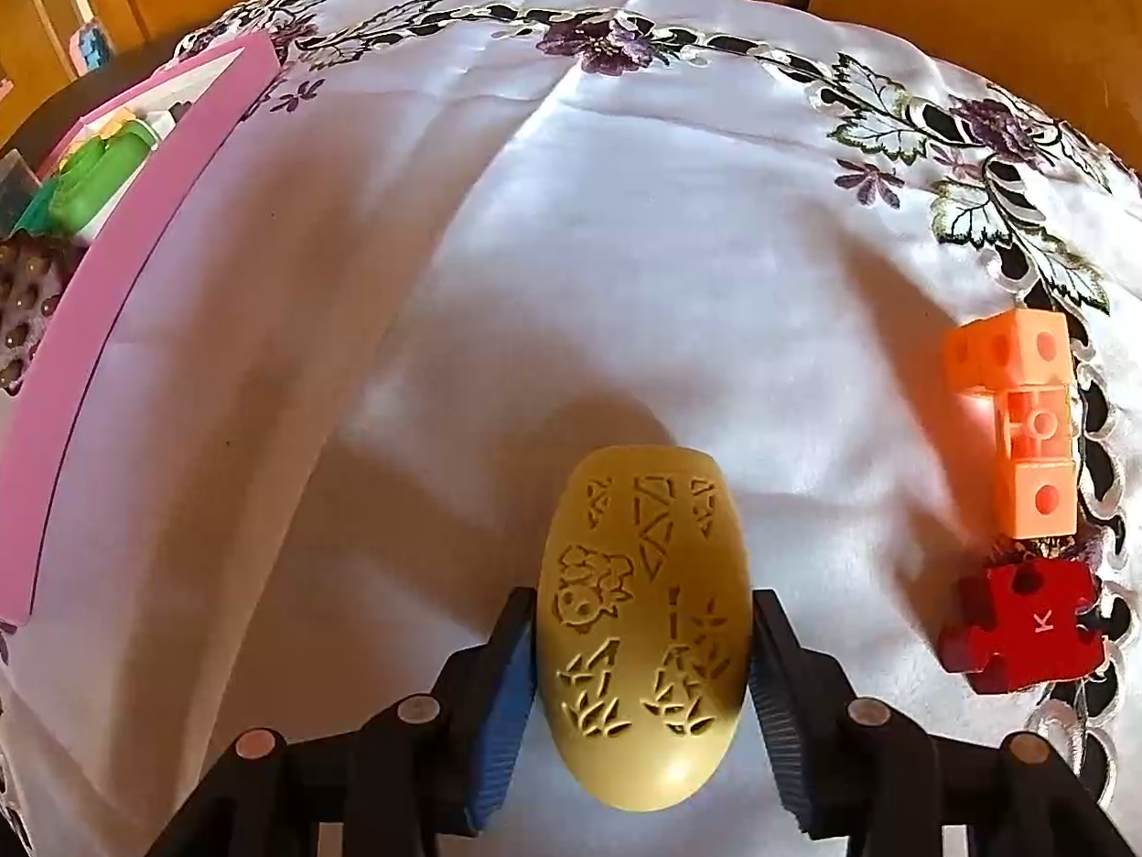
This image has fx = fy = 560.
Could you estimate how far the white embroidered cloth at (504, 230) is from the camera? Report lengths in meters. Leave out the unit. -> 0.164
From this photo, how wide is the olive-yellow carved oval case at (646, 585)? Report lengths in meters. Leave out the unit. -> 0.041
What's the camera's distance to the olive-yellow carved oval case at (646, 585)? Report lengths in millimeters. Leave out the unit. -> 102
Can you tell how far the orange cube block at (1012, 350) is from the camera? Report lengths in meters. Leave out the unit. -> 0.120
